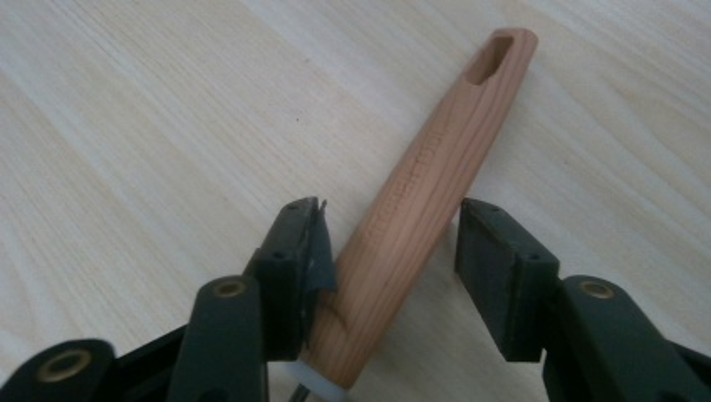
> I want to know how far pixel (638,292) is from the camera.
Around 11.2 centimetres.
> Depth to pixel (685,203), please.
Around 11.5 centimetres.
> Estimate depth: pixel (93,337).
Around 12.3 centimetres.
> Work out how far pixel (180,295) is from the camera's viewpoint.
Around 12.3 centimetres.
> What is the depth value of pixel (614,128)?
Around 12.0 centimetres.
